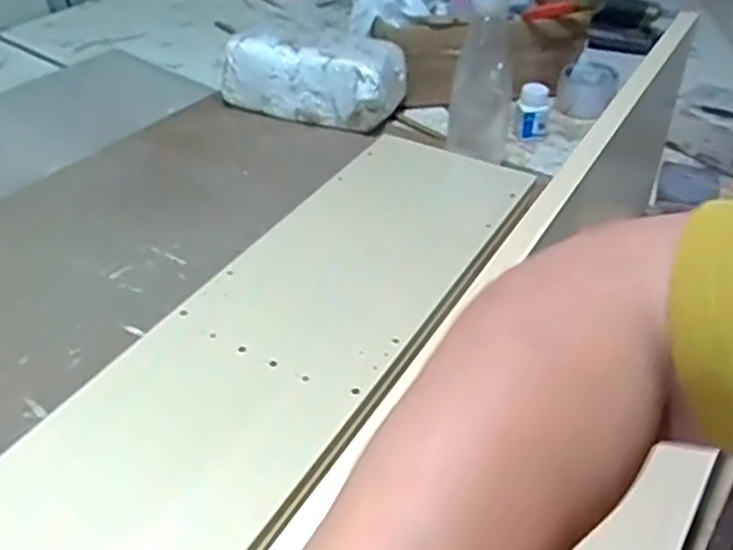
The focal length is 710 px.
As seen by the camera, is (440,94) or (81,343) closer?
(81,343)

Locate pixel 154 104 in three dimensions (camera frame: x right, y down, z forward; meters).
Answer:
(-0.326, -0.263, 1.090)

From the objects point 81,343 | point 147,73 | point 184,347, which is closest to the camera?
point 184,347

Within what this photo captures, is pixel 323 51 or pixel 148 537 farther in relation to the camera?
pixel 323 51

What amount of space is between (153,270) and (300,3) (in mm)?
825

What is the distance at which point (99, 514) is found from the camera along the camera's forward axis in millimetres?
497

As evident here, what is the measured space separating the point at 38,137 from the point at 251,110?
31.1cm

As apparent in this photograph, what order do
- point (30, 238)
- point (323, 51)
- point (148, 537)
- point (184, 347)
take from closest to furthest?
point (148, 537) < point (184, 347) < point (30, 238) < point (323, 51)

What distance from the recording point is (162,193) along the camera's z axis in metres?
0.890

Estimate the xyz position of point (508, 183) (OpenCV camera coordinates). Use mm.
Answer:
(152, -99, 760)

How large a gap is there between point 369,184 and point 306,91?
0.291m

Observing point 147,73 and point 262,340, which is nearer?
point 262,340

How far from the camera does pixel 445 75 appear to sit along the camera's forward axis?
1047mm

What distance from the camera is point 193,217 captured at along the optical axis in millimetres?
850

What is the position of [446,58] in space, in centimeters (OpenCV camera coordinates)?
(11.5, -31.0, 101.4)

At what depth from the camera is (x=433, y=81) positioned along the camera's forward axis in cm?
108.9

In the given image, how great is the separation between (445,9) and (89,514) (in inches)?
38.79

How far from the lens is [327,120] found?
3.324 feet

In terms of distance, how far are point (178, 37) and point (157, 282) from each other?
714 millimetres

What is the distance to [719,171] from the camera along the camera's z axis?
2.833ft

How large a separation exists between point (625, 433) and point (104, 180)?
813 mm

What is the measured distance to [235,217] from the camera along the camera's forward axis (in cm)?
86.5

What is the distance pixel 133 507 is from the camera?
1.653 ft
